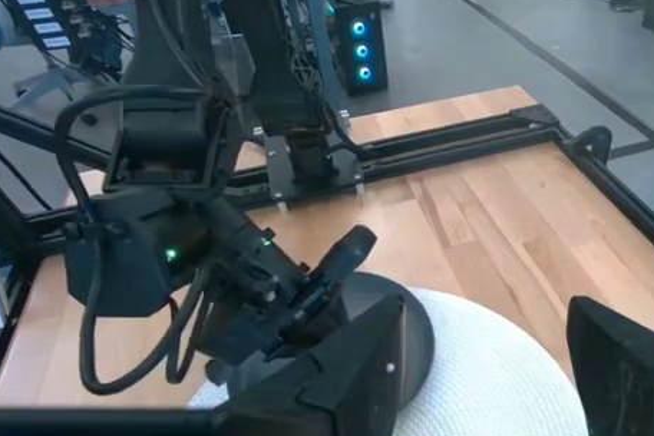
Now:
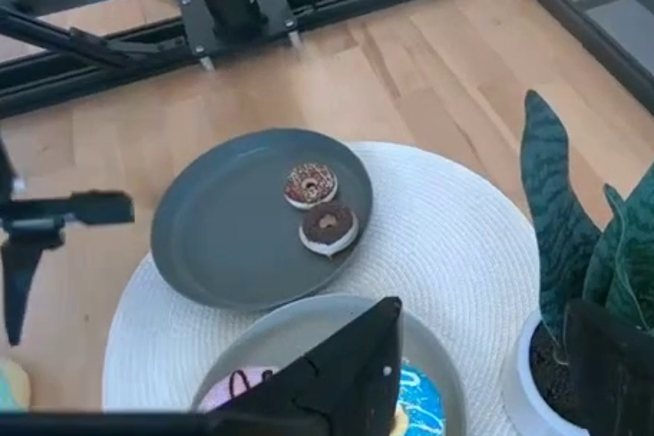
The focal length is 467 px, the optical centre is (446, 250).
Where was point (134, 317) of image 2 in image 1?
out of view
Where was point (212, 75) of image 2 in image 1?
[285, 216]
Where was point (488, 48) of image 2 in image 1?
[532, 207]
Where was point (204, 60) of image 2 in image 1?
[280, 204]
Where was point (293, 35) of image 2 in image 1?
[359, 186]
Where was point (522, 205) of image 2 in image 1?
[564, 362]
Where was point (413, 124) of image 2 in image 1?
[462, 274]
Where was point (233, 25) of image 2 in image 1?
[309, 175]
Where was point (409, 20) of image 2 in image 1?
[462, 178]
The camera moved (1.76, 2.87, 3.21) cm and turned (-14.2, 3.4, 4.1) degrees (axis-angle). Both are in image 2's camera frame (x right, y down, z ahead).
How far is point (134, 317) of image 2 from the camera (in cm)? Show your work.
In image 1: out of view, so can't triangulate
Estimated depth ≈ 37.7 cm
